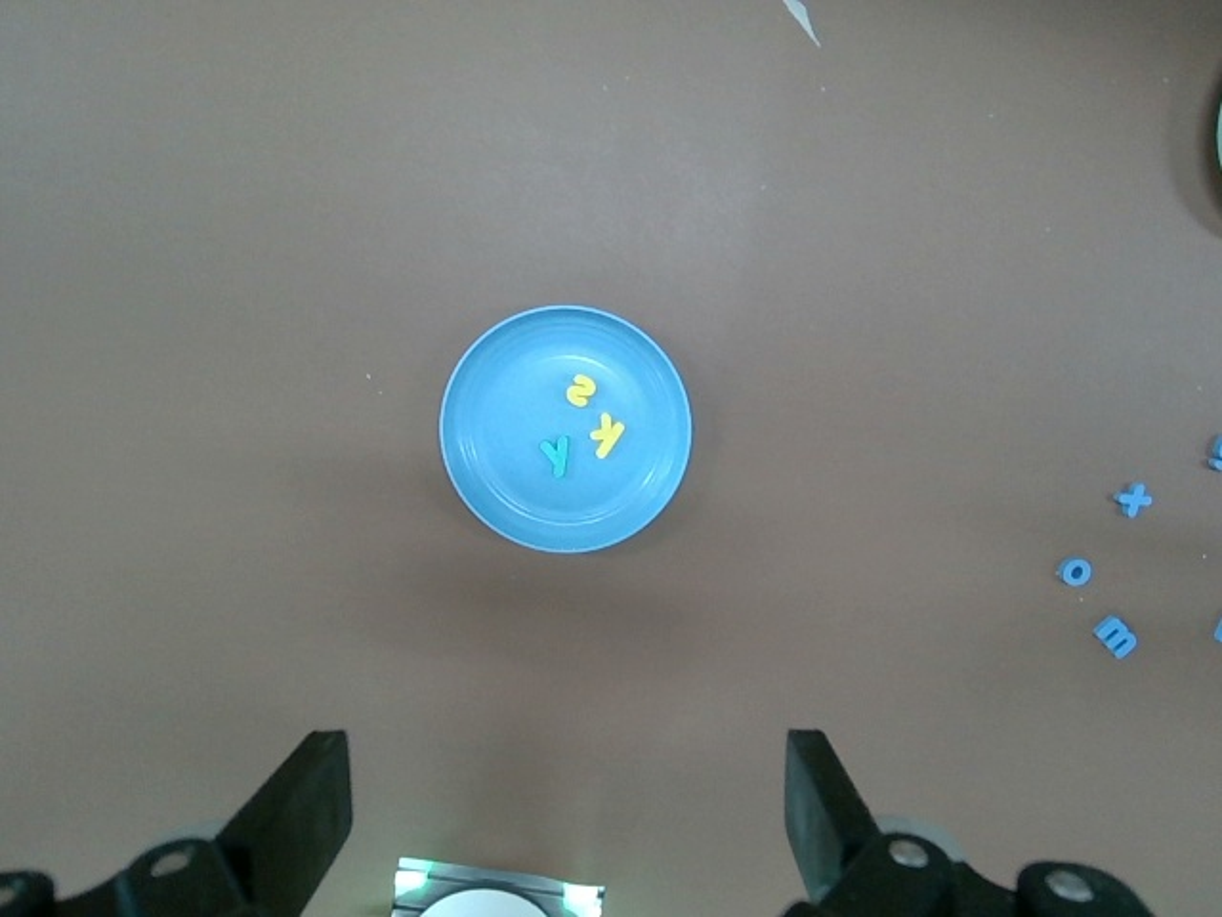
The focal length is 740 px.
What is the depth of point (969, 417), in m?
0.620
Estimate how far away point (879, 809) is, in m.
0.691
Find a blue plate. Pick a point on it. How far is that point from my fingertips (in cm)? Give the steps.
Where the fingertips would meet: pixel (570, 746), depth ≈ 16.4 cm
Blue plate: pixel (566, 411), depth ≈ 60.0 cm
Forward = object depth - fingertip depth = 60.0 - 16.4 = 43.6 cm
Right of the fingertips ≈ -3.1 cm
Down from the fingertips ≈ -10.7 cm
Total distance = sqrt(forward^2 + right^2 + down^2) = sqrt(43.6^2 + (-3.1)^2 + (-10.7)^2) = 45.0 cm
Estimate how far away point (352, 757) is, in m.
0.660
